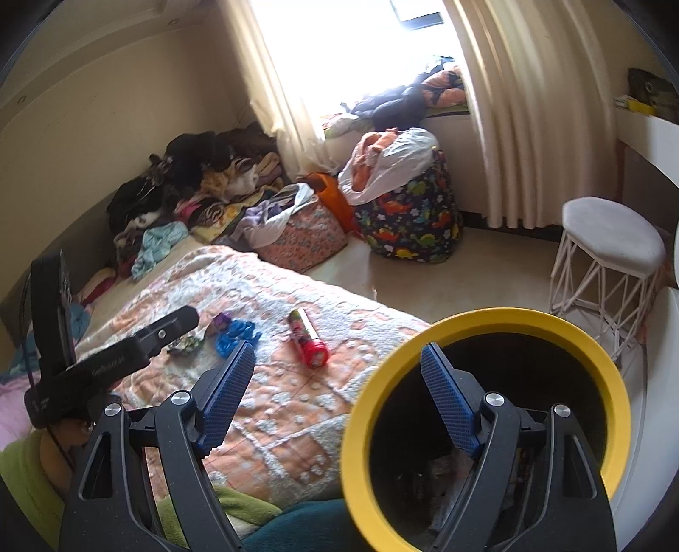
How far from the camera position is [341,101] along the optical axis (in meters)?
1.699

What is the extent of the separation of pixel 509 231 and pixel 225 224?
170.2cm

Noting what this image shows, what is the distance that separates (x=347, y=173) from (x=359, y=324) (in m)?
0.978

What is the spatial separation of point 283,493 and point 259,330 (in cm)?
24.5

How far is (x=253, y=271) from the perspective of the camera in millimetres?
545

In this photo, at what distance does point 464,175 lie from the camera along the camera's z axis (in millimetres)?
1111

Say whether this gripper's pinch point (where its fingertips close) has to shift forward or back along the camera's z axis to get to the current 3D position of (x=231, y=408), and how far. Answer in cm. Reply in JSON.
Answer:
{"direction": "back", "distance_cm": 3.9}

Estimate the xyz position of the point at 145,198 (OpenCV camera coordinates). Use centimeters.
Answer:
(-130.6, -54.5, 135.3)

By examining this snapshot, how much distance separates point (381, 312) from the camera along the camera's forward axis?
0.355 m

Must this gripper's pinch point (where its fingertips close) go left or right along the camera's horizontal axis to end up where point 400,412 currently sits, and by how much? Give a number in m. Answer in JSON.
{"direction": "right", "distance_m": 0.061}

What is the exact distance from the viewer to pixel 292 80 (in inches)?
51.08

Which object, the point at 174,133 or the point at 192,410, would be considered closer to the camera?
the point at 192,410

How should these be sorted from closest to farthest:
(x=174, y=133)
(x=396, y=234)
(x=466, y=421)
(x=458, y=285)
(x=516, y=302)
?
1. (x=466, y=421)
2. (x=516, y=302)
3. (x=458, y=285)
4. (x=396, y=234)
5. (x=174, y=133)

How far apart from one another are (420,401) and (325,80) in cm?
205.3

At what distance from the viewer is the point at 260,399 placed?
27.0 centimetres

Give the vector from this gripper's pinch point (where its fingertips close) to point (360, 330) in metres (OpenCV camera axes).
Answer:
(0.028, 0.029, 0.195)

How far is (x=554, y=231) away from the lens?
916mm

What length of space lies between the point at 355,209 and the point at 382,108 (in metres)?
0.596

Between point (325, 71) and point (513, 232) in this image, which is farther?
point (325, 71)

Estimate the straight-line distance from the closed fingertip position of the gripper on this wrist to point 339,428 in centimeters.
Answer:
15.4

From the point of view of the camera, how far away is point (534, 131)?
682mm

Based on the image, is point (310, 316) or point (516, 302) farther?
point (516, 302)

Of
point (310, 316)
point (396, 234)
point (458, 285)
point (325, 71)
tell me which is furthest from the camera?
point (325, 71)

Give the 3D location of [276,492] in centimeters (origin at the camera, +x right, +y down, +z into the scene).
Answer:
(-6.1, 21.3, 18.9)

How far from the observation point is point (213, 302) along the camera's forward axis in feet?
1.597

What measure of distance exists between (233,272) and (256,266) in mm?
63

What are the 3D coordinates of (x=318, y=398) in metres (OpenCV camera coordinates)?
(-0.022, 0.129, 0.260)
